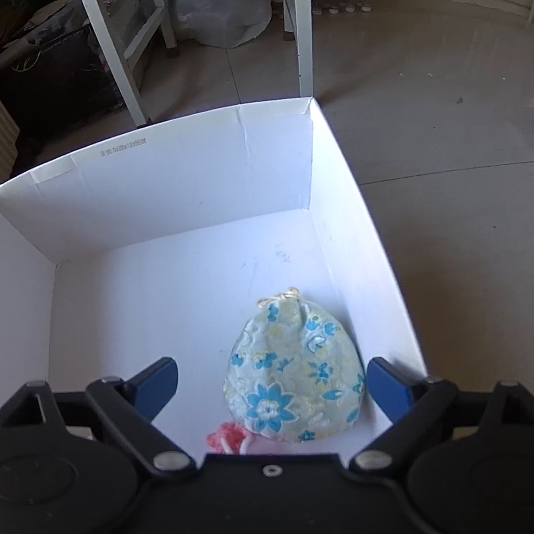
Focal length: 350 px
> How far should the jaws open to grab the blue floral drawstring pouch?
3.5 in.
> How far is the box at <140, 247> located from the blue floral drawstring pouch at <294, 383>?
7.2 in.
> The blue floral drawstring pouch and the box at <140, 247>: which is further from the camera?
The box.
